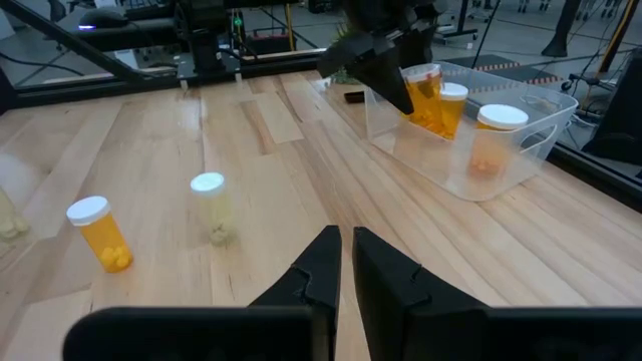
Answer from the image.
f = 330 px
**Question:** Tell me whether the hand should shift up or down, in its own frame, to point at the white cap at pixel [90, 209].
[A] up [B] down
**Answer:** [B] down

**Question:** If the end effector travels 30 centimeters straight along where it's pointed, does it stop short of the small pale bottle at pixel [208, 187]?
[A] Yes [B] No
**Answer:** [B] No

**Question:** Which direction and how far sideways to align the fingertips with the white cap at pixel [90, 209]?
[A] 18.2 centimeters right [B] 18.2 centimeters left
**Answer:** [B] 18.2 centimeters left

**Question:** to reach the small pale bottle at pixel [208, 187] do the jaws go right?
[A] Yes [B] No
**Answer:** [B] No

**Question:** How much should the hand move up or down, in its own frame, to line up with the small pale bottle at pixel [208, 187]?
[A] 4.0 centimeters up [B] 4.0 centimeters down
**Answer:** [B] 4.0 centimeters down

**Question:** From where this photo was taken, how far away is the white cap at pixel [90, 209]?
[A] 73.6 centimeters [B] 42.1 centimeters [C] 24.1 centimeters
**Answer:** [C] 24.1 centimeters

